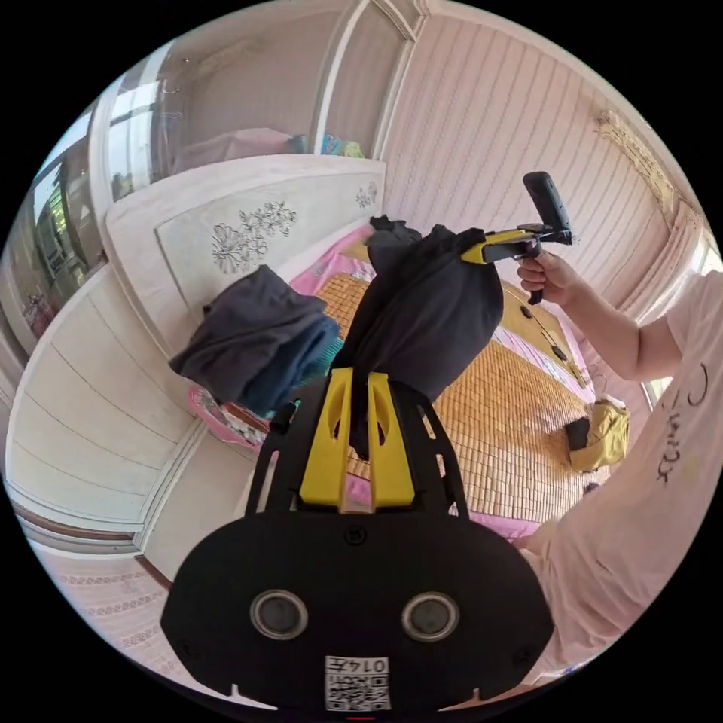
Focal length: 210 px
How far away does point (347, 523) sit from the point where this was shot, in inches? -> about 2 in
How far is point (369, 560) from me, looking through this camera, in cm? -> about 4 cm
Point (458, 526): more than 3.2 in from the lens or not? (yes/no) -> no
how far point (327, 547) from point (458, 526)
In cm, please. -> about 4 cm
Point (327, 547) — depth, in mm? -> about 42 mm
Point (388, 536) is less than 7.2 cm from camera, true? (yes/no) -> yes
